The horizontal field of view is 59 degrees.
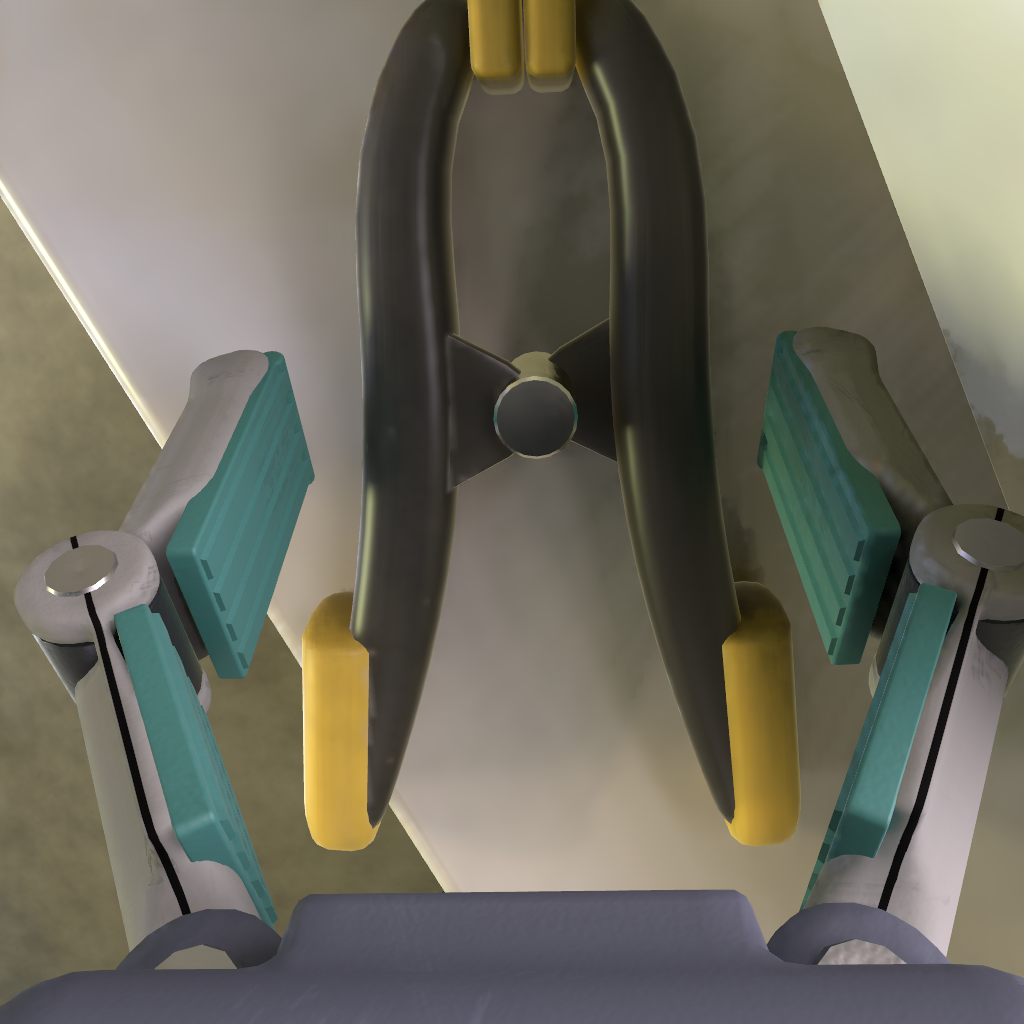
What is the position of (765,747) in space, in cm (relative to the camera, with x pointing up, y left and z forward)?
(-4.1, -4.4, 15.6)

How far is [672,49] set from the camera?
14.5 centimetres

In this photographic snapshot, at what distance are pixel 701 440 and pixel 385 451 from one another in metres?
0.050

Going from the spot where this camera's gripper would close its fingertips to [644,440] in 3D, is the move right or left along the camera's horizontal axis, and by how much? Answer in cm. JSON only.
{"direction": "right", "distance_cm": 1.8}

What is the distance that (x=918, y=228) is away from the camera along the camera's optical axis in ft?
0.351

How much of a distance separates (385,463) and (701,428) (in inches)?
1.97

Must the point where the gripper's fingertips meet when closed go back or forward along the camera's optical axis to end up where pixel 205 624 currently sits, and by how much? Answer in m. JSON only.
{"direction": "back", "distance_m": 0.024}

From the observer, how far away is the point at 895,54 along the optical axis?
0.302 feet

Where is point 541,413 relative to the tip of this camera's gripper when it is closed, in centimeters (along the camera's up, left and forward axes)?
(0.4, -0.2, 0.2)

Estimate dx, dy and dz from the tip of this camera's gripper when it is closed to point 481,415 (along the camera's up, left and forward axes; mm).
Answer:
(4, 8, 7)

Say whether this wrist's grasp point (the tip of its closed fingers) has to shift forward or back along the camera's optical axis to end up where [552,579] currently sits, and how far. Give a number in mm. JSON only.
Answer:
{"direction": "forward", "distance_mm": 37}

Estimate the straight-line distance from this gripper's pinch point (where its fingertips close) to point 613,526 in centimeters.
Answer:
4.0

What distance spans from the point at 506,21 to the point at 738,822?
5.36 inches

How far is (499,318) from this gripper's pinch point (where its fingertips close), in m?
0.032

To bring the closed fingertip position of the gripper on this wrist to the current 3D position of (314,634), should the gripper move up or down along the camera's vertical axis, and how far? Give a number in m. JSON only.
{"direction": "down", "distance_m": 0.033}

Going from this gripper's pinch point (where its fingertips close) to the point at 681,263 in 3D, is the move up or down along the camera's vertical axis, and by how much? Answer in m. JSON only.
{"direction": "up", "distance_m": 0.025}

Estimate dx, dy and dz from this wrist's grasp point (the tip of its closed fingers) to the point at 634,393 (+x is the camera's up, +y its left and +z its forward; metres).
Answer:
(0.007, -0.016, 0.003)

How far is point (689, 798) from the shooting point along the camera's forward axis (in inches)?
7.34

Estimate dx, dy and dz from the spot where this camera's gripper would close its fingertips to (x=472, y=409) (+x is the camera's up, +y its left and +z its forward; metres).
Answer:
(0.005, 0.009, 0.007)

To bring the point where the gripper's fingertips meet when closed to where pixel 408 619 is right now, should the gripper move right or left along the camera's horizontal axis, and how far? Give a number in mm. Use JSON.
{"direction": "left", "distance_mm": 20}
